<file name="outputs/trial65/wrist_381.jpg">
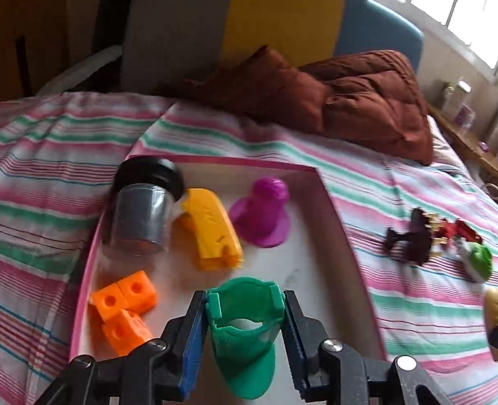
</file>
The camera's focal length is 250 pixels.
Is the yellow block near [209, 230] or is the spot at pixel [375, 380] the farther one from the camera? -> yellow block near [209, 230]
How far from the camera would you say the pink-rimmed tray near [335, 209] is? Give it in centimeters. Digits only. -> 21.1
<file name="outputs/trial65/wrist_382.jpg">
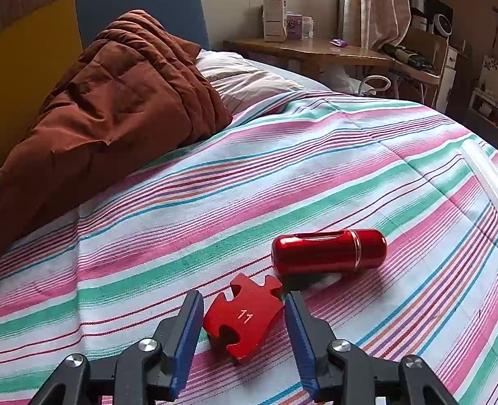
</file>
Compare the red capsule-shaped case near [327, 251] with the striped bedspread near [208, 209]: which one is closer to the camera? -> red capsule-shaped case
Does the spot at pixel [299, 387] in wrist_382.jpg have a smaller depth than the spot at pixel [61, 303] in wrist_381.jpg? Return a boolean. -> True
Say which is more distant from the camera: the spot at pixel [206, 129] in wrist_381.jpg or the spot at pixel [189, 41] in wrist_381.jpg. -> spot at pixel [189, 41] in wrist_381.jpg
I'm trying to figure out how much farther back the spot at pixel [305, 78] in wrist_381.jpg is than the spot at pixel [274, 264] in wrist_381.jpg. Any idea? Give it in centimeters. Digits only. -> 14.6
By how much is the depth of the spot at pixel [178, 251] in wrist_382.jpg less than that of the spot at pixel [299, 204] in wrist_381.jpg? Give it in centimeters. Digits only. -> 8.7
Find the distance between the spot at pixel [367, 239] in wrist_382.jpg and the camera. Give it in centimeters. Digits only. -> 13.9
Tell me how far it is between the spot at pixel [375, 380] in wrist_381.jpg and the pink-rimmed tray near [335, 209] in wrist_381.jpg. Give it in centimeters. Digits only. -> 16.6
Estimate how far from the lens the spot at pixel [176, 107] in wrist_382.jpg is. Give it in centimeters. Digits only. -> 24.6
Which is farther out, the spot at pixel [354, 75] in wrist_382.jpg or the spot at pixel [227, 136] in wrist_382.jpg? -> spot at pixel [354, 75] in wrist_382.jpg
